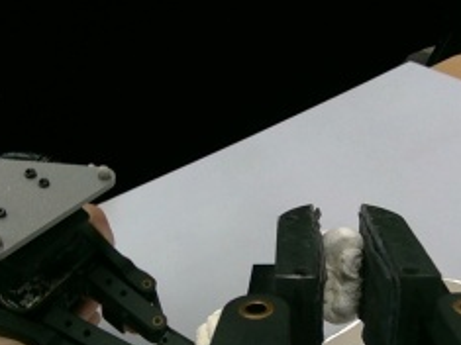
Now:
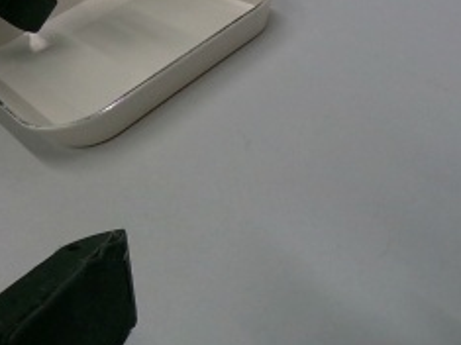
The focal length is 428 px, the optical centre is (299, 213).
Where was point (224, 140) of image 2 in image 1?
out of view
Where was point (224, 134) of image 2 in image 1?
out of view
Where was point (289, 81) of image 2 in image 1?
out of view
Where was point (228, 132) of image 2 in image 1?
out of view
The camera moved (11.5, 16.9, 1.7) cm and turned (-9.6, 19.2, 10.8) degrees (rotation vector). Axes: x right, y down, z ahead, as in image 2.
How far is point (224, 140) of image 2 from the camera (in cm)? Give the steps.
In image 1: out of view, so can't triangulate
Depth ~ 18.7 cm
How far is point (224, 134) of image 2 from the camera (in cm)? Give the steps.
In image 1: out of view, so can't triangulate
Depth ~ 19.0 cm
